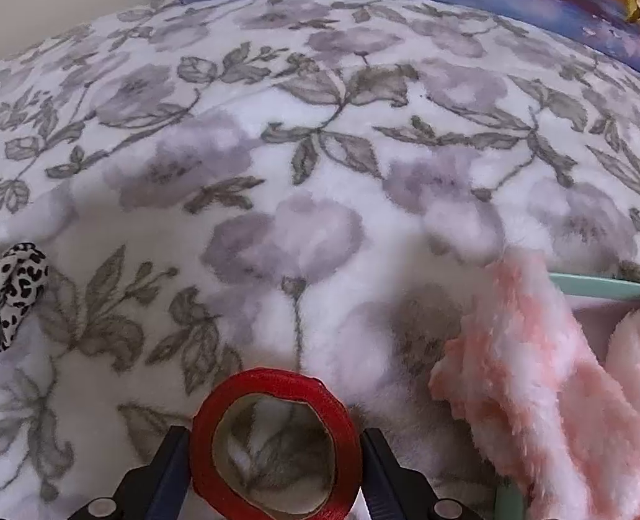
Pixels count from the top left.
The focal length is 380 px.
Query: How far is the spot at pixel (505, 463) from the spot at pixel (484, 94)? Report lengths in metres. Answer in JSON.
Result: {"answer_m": 0.204}
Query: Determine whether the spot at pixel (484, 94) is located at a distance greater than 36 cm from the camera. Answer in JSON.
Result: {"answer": false}
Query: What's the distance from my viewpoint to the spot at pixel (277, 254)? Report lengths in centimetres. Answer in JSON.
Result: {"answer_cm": 15.9}
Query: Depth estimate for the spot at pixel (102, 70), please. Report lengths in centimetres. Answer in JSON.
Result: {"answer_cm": 25.7}
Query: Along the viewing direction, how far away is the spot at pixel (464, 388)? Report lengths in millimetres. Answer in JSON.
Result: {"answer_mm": 104}
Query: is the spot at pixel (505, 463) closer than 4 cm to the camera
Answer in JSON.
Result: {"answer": false}
